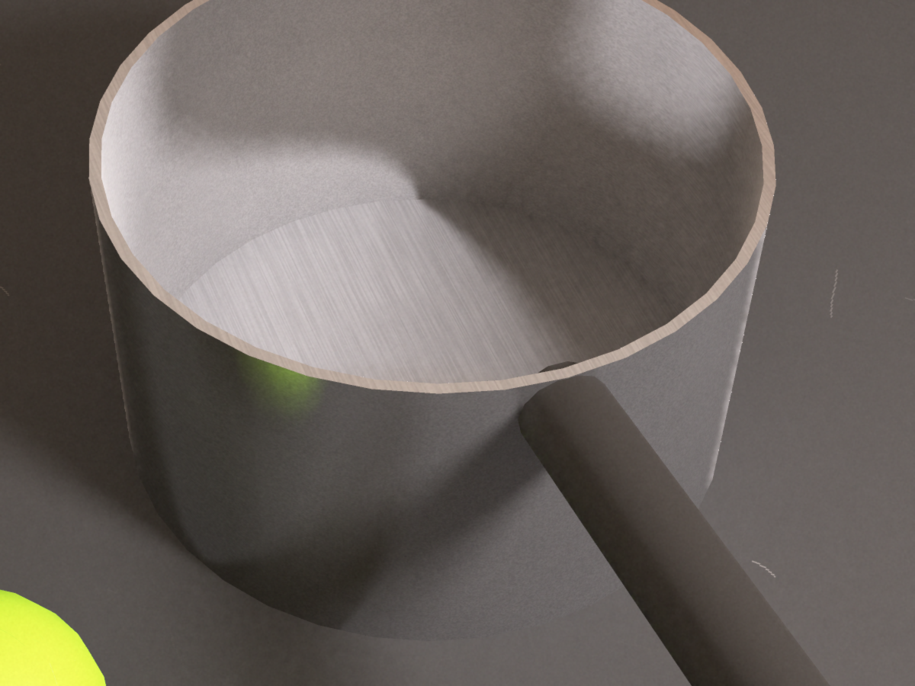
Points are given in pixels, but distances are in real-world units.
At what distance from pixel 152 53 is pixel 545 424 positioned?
0.526ft

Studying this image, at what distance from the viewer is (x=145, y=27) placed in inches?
28.78

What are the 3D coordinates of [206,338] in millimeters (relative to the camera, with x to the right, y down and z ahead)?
(-57, -1, 503)

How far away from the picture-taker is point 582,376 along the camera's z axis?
497 millimetres

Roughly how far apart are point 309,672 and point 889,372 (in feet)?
0.633

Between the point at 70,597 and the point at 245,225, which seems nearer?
the point at 70,597

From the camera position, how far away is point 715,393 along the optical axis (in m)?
0.552

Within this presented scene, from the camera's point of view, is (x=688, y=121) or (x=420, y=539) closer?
(x=420, y=539)

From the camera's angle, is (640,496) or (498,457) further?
(498,457)

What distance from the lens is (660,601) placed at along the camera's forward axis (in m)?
0.444

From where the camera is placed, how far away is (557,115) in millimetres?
637

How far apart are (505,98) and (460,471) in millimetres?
163

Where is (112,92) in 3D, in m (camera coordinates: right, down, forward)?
(-0.087, -0.063, 0.560)

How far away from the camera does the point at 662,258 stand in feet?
2.092

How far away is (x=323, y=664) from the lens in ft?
1.820

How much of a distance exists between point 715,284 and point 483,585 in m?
0.095

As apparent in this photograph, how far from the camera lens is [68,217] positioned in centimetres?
66.6
